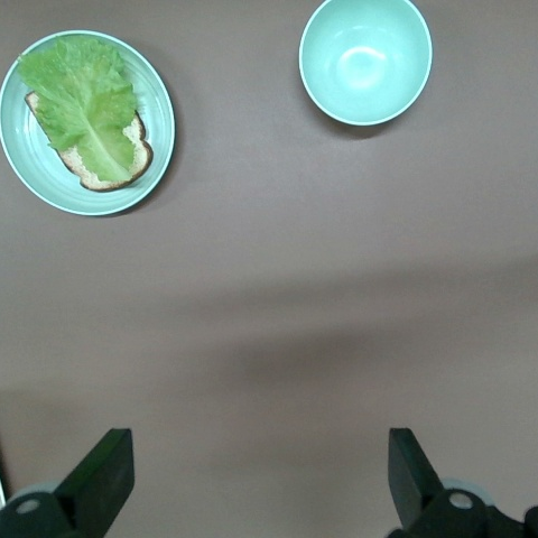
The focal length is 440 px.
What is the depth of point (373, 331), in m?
0.542
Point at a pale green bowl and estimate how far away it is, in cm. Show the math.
Pixel: (367, 49)
Edges: (299, 62), (430, 62)
Apparent span = 430 - 299 = 131 px
Physical span ~ 13.5 cm
Distance from the camera = focal length * physical span / apparent span = 440 * 13.5 / 131 = 45.3 cm
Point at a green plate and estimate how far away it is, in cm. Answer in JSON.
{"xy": [37, 165], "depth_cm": 50.4}
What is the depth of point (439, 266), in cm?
52.6
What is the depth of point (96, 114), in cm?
47.4
